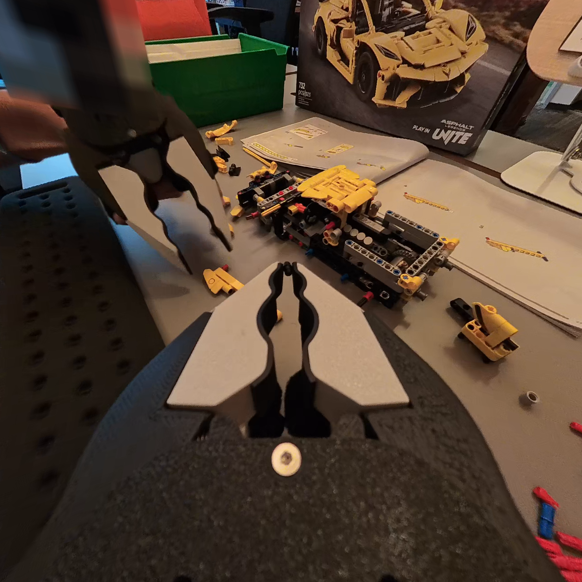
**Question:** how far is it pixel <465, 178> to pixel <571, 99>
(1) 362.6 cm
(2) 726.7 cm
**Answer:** (1)

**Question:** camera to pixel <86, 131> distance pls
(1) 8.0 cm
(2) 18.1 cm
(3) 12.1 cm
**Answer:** (2)

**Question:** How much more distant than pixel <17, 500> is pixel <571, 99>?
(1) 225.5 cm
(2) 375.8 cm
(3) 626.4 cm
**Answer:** (1)

